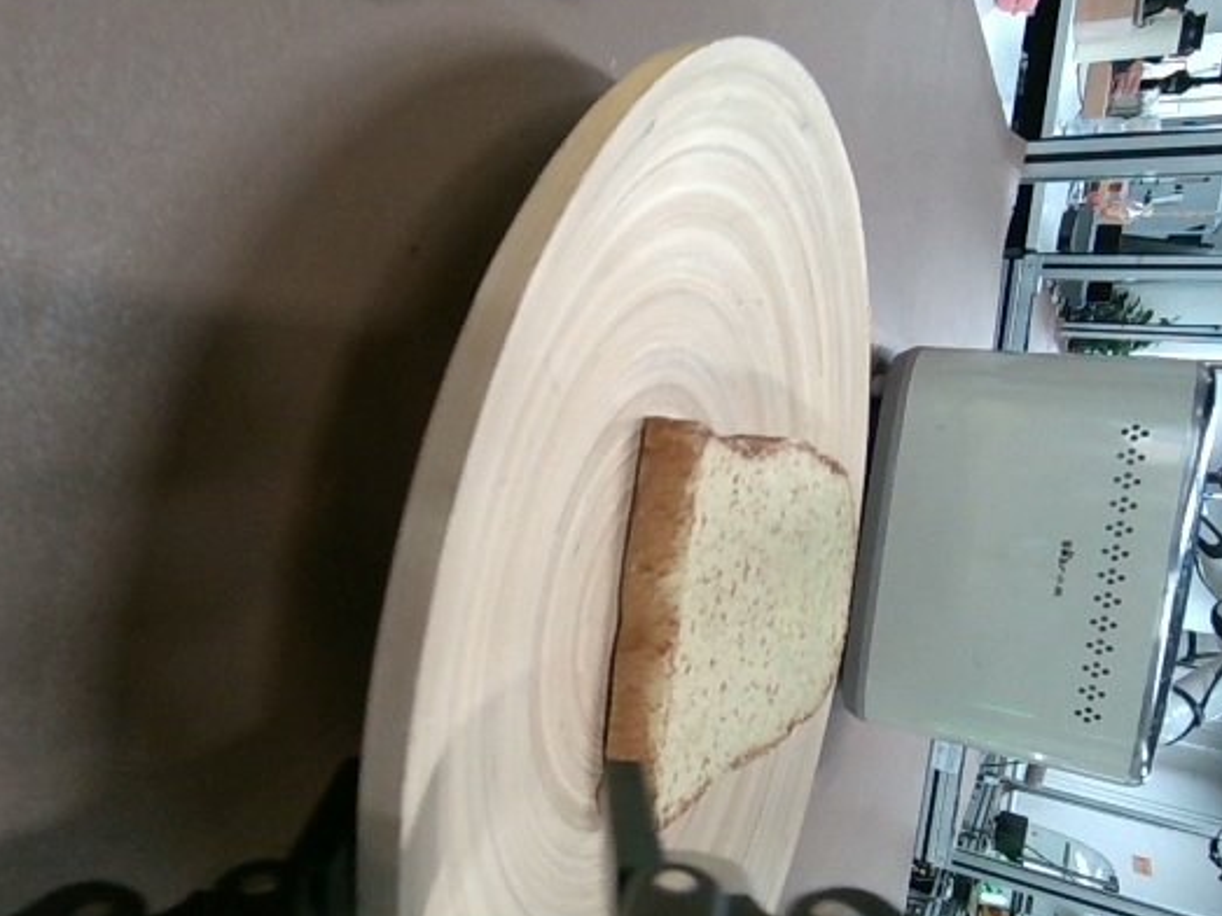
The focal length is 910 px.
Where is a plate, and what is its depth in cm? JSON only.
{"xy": [730, 283], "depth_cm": 26.2}
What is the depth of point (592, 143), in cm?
15.2
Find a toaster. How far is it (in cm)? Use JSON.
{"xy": [1031, 564], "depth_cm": 51.2}
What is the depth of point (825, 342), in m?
0.324
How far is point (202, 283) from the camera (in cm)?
13.9
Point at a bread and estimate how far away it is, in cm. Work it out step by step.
Location: (741, 611)
Opposite edges: (710, 789), (754, 434)
Size in the image = sqrt((754 - 710)^2 + (789 - 434)^2) = 358 px
Actual size: about 11.2 cm
Distance from the camera = focal length * actual size / size in the image = 910 * 11.2 / 358 = 28.5 cm
